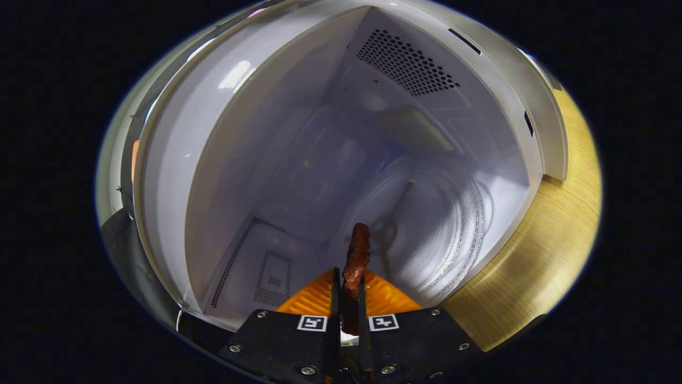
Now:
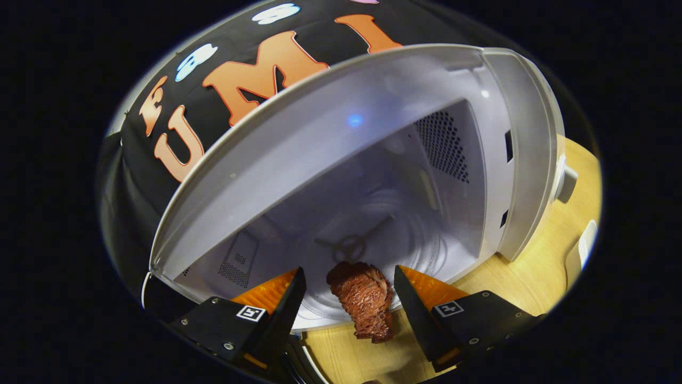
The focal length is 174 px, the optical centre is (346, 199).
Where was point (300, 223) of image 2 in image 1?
[323, 225]
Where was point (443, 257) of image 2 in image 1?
[489, 201]
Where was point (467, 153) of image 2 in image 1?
[429, 53]
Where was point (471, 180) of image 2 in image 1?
[459, 80]
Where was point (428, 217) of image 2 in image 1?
[450, 165]
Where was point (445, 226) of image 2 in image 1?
[474, 165]
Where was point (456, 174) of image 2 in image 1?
[441, 85]
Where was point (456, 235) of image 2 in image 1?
[491, 170]
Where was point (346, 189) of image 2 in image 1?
[353, 173]
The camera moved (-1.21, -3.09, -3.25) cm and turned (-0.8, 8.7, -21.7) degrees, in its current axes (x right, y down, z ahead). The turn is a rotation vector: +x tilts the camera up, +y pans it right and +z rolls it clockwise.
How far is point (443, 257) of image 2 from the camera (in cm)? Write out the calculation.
Match in image 1: (489, 201)
Lens distortion: too large to triangulate
Depth by eye ≈ 15.9 cm
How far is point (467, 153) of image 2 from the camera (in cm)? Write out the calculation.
Match in image 1: (429, 53)
Lens distortion: too large to triangulate
Depth by eye ≈ 8.4 cm
